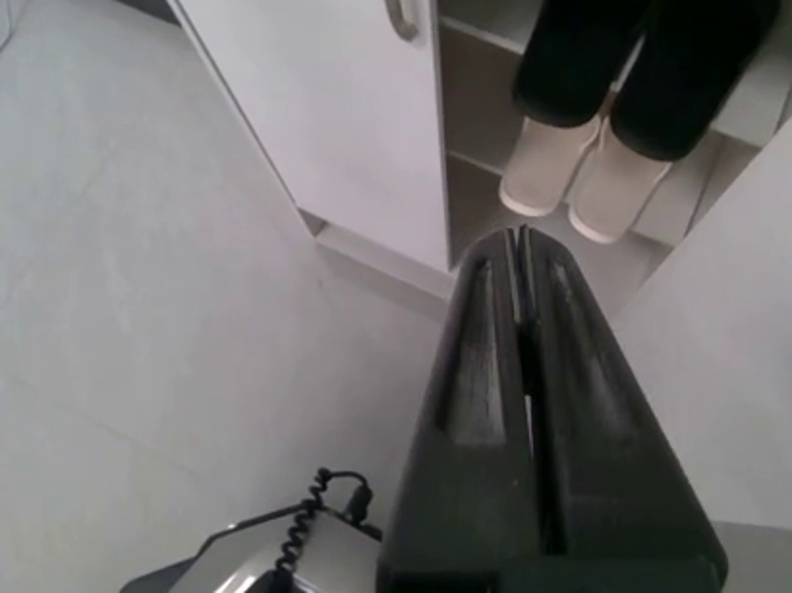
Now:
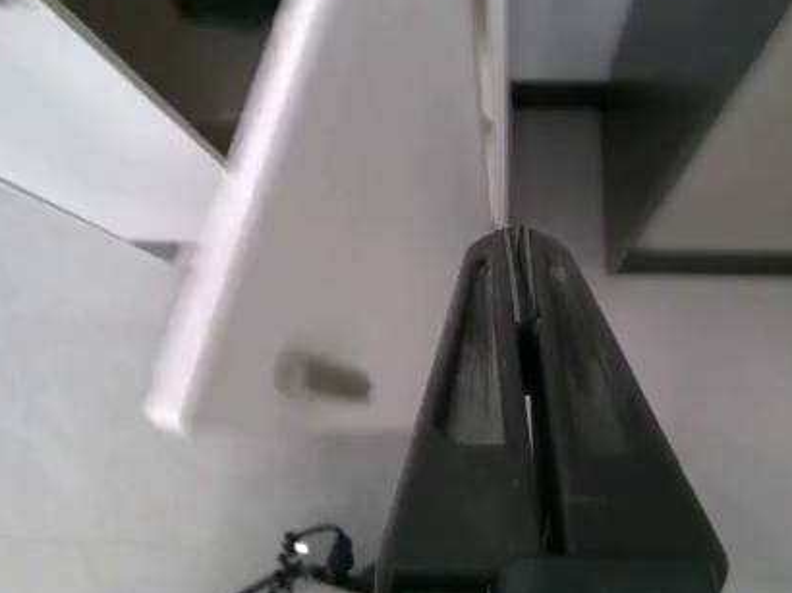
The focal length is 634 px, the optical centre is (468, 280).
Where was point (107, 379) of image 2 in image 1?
[219, 312]
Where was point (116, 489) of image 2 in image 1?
[187, 410]
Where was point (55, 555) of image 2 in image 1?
[110, 445]
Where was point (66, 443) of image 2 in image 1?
[161, 352]
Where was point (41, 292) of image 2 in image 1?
[194, 214]
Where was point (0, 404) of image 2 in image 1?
[120, 295]
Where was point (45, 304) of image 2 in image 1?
[193, 225]
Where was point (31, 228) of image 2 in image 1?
[208, 157]
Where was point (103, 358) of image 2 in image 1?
[223, 292]
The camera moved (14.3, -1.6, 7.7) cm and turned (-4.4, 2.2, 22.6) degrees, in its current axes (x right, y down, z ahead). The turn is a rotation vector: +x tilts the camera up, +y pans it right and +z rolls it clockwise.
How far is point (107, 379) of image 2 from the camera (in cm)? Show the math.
Match in image 1: (219, 312)
Lens distortion: small
Without the rotation = (219, 312) rotated by (4.4, -2.2, -22.6) degrees = (215, 363)
Parallax in x = 215 - 107 = 108 px
Pixels from centre = 215 - 468 = -253 px
Depth = (focal length · move right - pixels from centre · move ahead) / parallax = (634 · 14.3 - (-253) · 7.7) / 108 = (9066.2 - (-1948.1)) / 108 = 11014.3 / 108 = 102.0 cm
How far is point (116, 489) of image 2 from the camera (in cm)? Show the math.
Match in image 1: (187, 410)
Lens distortion: small
Without the rotation = (187, 410) rotated by (4.4, -2.2, -22.6) degrees = (226, 465)
Parallax in x = 226 - 116 = 110 px
Pixels from centre = 226 - 468 = -242 px
Depth = (focal length · move right - pixels from centre · move ahead) / parallax = (634 · 14.3 - (-242) · 7.7) / 110 = (9066.2 - (-1863.4)) / 110 = 10929.6 / 110 = 99.4 cm
